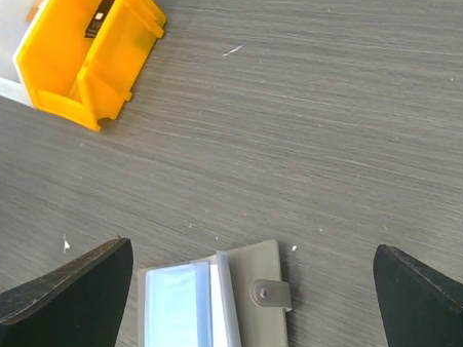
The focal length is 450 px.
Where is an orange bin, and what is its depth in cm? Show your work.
Pixel: (63, 68)
Opposite edges: (38, 14), (142, 67)
Size in pixels = √((142 − 38)² + (67 − 14)²) = 117 px
Physical size ≈ 13.8 cm
Distance = focal length × physical size ÷ size in pixels = 450 × 13.8 ÷ 117 = 53.1 cm
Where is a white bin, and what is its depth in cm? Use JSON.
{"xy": [2, 30], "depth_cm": 60.6}
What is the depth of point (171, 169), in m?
0.483
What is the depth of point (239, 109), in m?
0.471
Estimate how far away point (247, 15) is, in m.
0.505
